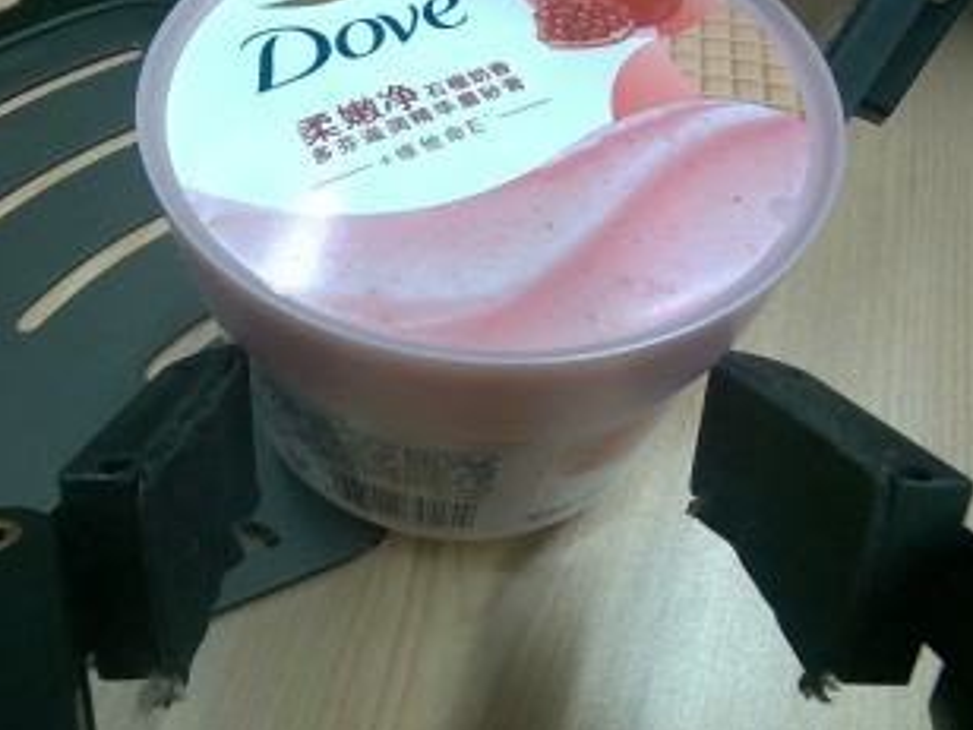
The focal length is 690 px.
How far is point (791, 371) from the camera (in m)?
0.086
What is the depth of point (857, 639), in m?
0.068
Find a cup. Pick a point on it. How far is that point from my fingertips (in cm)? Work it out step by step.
Where the fingertips would meet: at (472, 415), depth ≈ 11.4 cm
Cup: at (494, 184), depth ≈ 7.6 cm
Ahead = object depth - fingertip depth = 7.6 - 11.4 = -3.8 cm
Right of the fingertips ≈ -0.1 cm
Down from the fingertips ≈ -2.8 cm
Distance = sqrt(ahead^2 + right^2 + down^2) = sqrt((-3.8)^2 + (-0.1)^2 + (-2.8)^2) = 4.7 cm
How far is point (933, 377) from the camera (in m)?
0.165
